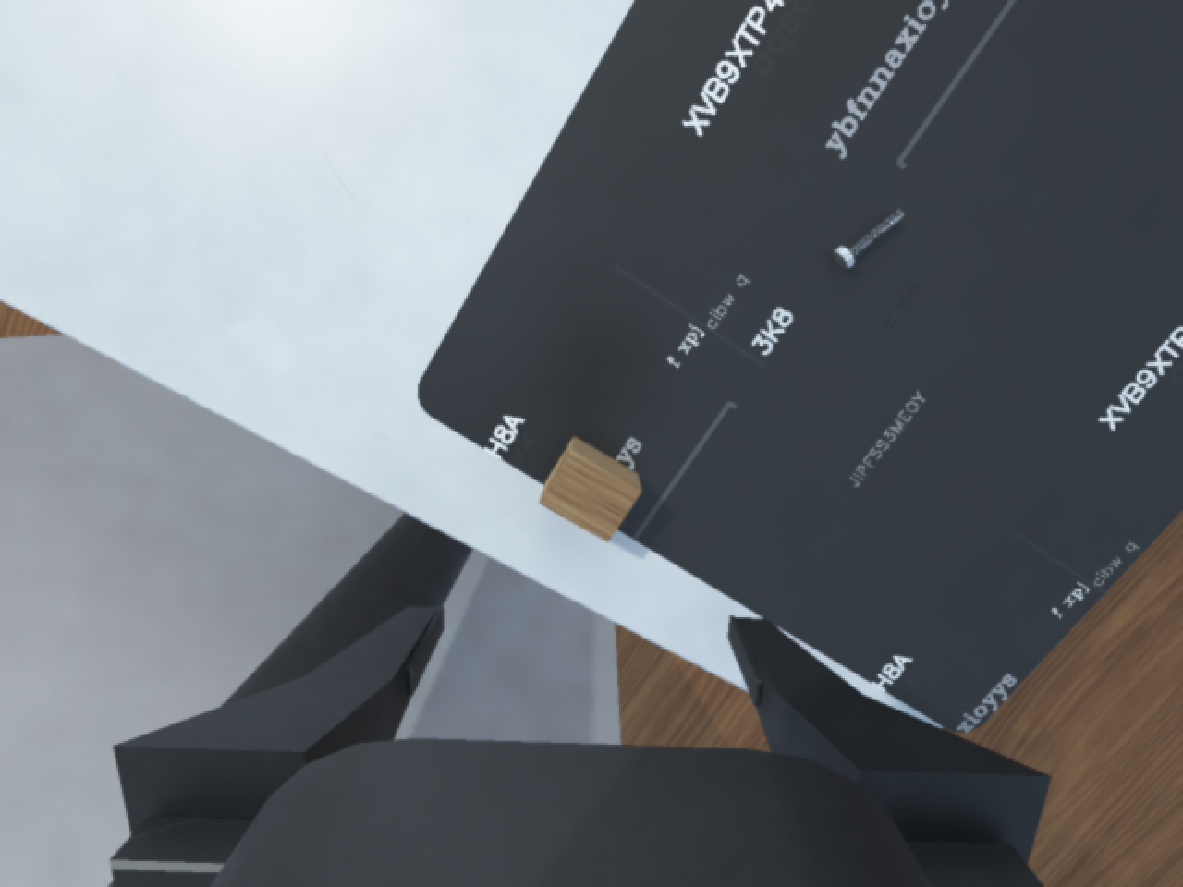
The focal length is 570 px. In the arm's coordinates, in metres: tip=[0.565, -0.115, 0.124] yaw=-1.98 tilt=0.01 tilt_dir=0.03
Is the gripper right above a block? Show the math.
Block: pixel (590, 490)
Where the gripper would land: (593, 440)
Error right in the image ~ 0.000 m
Error up in the image ~ -0.017 m
Image right, in the arm's axes = (cos(yaw), sin(yaw)) = (cos(-1.98), sin(-1.98)) = (-0.398, -0.917)
Image up, in the arm's axes = (-sin(yaw), cos(yaw)) = (0.917, -0.398)
Move = error right * image right + error up * image up = 0.000 * (-0.398, -0.917) + (-0.017) * (0.917, -0.398) = (-0.016, 0.007) m
New position = tip + move = (0.565, -0.115) + (-0.016, 0.007) = (0.549, -0.108) m
Length of the move = sqrt((-0.016)**2 + 0.007**2) = 0.017 m
Lined up (within 0.02 m)? 0.017 < 0.02, so yes
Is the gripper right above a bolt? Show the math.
Bolt: pixel (849, 254)
Where the gripper would land: (593, 440)
Error right in the image ~ 0.105 m
Error up in the image ~ 0.085 m
Image right, in the arm's axes = (cos(yaw), sin(yaw)) = (cos(-1.98), sin(-1.98)) = (-0.398, -0.917)
Image up, in the arm's axes = (-sin(yaw), cos(yaw)) = (0.917, -0.398)
Move = error right * image right + error up * image up = 0.105 * (-0.398, -0.917) + 0.085 * (0.917, -0.398) = (0.036, -0.130) m
New position = tip + move = (0.565, -0.115) + (0.036, -0.130) = (0.601, -0.245) m
Length of the move = sqrt(0.036**2 + (-0.130)**2) = 0.135 m
Lined up (within 0.02 m)? 0.135 >= 0.02, so no
